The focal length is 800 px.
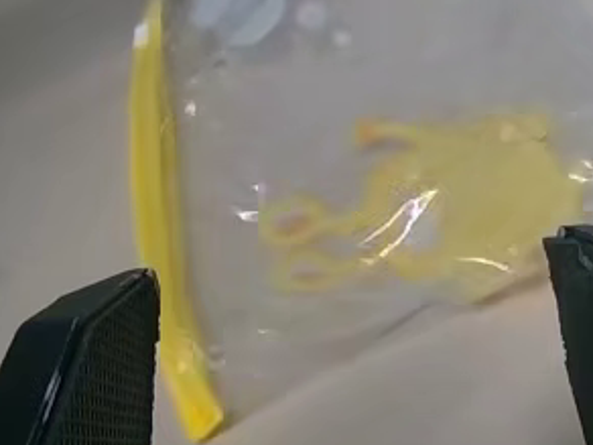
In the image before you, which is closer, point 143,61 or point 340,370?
point 340,370

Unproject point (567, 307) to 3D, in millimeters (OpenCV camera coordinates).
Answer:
(33, 10, 99)

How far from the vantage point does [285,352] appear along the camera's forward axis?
20.8cm

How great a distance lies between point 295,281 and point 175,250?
3.9cm

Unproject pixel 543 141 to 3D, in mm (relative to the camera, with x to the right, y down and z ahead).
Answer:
(74, -25, 243)

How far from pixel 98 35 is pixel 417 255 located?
17.3cm

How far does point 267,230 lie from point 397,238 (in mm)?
38

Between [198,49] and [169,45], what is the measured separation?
0.01 metres

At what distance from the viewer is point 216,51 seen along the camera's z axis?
0.992 feet

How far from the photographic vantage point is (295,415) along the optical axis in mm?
195

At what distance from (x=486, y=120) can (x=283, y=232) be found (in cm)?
7.5

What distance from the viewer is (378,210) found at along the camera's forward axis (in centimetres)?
23.6

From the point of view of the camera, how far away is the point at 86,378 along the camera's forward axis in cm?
7.3

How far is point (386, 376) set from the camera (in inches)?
7.84

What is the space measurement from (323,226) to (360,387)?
5.5 cm

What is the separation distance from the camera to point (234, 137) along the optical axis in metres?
0.27

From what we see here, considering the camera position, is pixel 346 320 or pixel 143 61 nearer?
pixel 346 320

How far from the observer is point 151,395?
9.8 cm

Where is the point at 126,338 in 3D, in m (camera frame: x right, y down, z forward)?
(-0.019, 0.013, 0.089)

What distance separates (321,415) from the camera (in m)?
0.19
